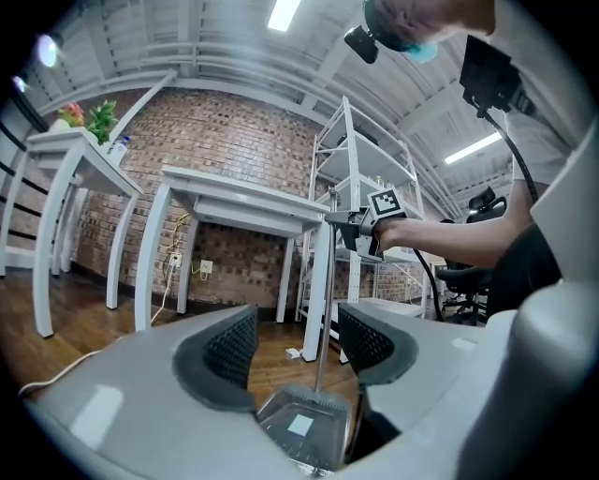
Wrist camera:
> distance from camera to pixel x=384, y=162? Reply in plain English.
Measured from the camera, pixel x=384, y=162 is 41.7 inches away.
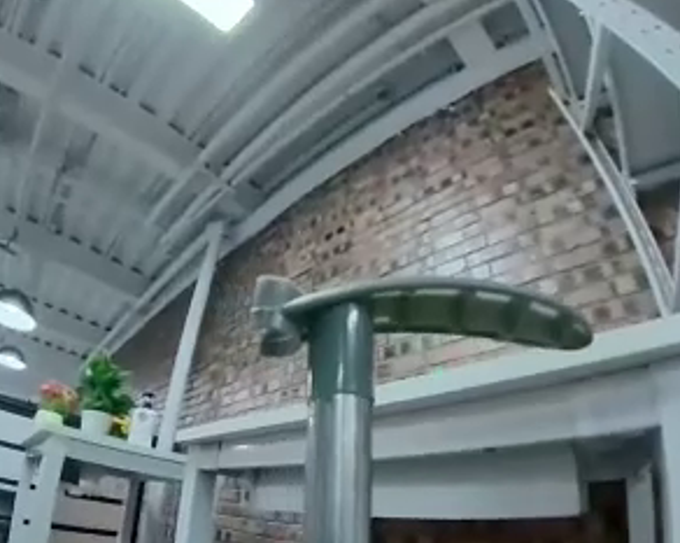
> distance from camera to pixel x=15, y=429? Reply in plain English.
Measured from the camera, pixel x=15, y=429 is 152.8 inches away.
